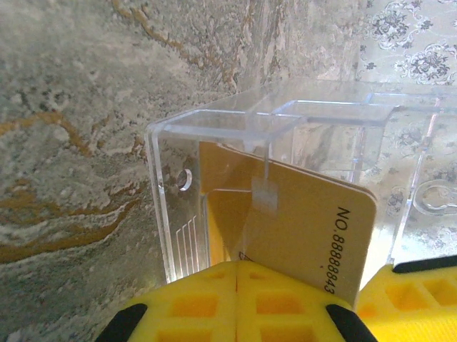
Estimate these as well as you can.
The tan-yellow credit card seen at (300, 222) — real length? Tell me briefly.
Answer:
Estimated 4.6 cm.
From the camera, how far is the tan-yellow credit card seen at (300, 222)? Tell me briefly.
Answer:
I'd estimate 6.7 cm.
